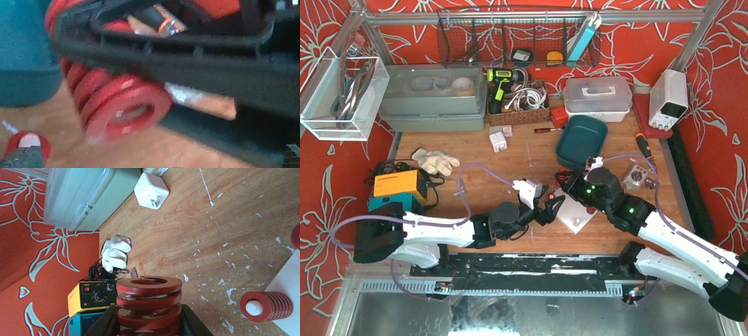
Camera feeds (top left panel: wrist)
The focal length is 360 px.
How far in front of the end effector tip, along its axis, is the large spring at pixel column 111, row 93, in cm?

~1.4 cm

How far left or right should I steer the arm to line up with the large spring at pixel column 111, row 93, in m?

0.015 m to the left

